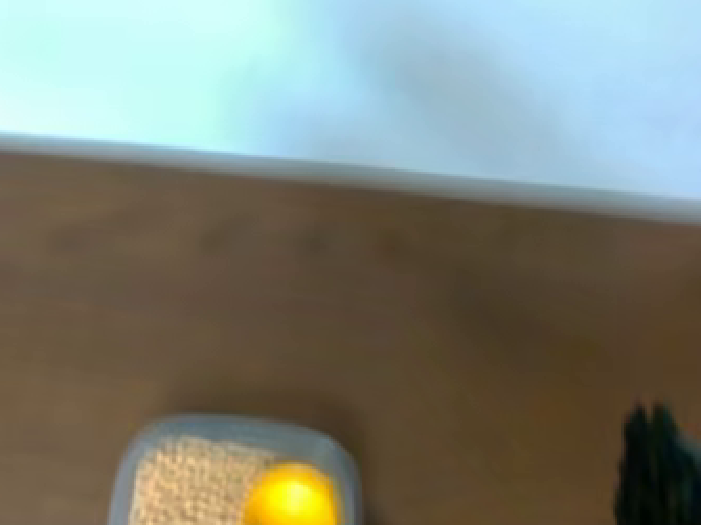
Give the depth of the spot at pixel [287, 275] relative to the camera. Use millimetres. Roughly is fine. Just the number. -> 618
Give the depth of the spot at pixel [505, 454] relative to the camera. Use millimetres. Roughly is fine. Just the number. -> 576
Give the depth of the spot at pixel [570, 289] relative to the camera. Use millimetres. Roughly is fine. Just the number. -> 672
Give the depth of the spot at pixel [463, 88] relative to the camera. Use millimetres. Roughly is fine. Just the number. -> 584
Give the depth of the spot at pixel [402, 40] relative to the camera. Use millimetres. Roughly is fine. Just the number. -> 535
